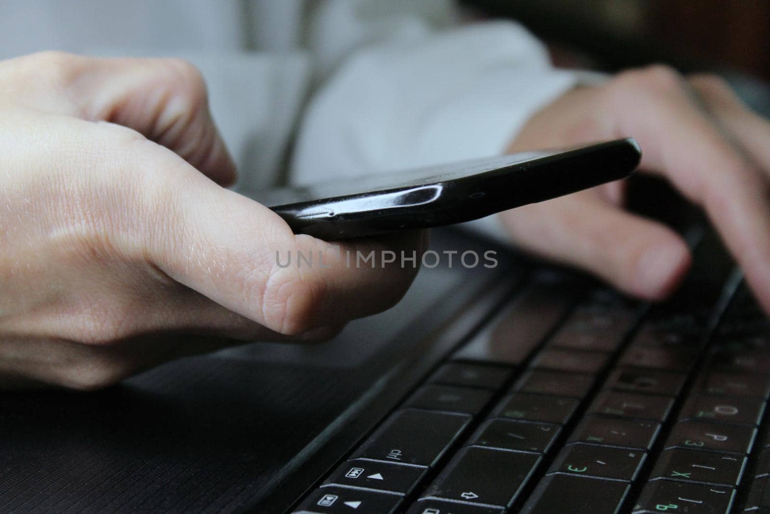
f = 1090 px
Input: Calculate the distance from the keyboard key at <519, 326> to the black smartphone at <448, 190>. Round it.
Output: Around 16cm.
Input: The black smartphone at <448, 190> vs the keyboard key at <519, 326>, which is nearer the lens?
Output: Should be the black smartphone.
